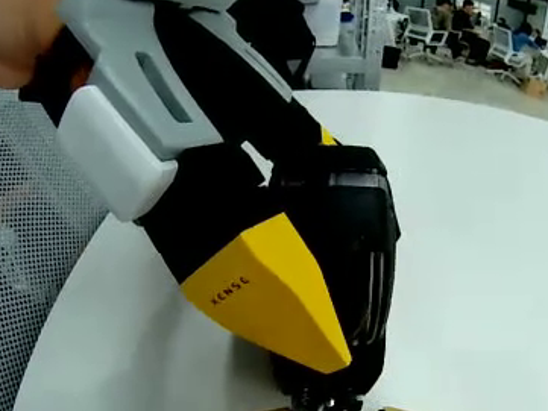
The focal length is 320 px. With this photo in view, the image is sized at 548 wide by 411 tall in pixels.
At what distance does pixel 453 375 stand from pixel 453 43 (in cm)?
472.0

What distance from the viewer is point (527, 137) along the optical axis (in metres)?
0.33

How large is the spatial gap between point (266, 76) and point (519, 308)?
188mm

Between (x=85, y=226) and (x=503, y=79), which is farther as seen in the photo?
(x=503, y=79)

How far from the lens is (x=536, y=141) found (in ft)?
1.04

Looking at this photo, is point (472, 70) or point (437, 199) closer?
point (437, 199)

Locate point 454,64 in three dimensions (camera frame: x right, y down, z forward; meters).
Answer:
(2.308, -2.030, 3.578)

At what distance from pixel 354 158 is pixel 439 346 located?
10.2 cm

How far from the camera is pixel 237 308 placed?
8.1cm

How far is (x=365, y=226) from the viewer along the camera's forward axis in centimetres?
9.7

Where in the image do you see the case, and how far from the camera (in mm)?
(346,244), 97 mm

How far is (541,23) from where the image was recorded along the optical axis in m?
3.08

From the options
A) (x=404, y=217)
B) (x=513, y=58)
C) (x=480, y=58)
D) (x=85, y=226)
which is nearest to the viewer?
(x=404, y=217)

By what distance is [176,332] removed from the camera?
16.1cm

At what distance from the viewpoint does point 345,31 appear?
39.65 inches

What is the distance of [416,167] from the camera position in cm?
26.1

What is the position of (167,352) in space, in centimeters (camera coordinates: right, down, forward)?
(-5.9, 7.4, 15.1)
